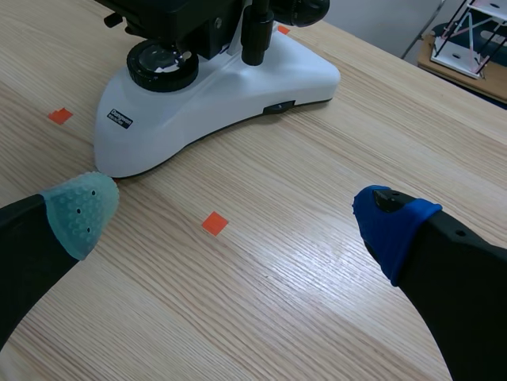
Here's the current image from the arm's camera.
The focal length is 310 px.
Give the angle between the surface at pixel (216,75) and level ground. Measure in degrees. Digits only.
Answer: 29
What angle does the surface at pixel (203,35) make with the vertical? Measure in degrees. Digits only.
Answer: 9
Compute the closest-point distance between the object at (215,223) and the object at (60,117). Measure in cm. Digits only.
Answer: 19
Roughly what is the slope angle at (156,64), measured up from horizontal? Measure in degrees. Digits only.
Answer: 2
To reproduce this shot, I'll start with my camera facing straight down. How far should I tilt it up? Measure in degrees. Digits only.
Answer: 31
